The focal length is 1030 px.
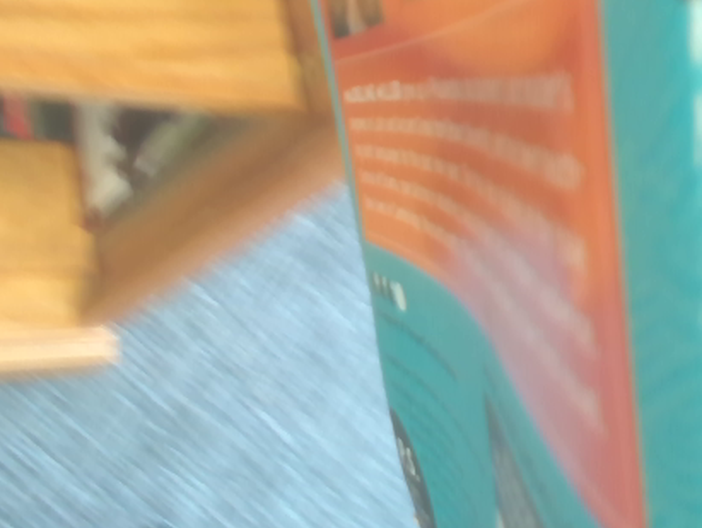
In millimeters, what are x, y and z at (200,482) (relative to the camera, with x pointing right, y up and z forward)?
(-163, -237, 1131)

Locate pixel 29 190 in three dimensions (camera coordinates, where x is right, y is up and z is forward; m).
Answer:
(-0.336, 0.077, 1.065)

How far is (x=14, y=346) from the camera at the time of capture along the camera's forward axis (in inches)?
40.30

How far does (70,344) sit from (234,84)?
469 millimetres

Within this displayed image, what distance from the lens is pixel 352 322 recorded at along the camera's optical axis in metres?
1.32

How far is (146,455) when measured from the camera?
1104 millimetres

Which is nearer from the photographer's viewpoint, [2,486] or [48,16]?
[48,16]

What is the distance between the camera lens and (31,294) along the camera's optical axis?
1.04m

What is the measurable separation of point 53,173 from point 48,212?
0.05 m

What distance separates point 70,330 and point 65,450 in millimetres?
123

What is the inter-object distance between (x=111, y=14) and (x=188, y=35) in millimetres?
54

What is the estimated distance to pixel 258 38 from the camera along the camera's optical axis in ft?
2.32

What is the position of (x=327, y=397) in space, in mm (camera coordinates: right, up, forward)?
(-29, -161, 1262)

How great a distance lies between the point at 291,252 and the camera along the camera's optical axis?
1.29 metres

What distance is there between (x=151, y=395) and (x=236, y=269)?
192mm

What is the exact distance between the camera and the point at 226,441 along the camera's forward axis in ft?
3.82

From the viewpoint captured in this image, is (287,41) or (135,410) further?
(135,410)

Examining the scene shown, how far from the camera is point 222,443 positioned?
3.808 feet

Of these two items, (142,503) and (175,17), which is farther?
(142,503)

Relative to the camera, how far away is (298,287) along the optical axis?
1282mm

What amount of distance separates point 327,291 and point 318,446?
195mm
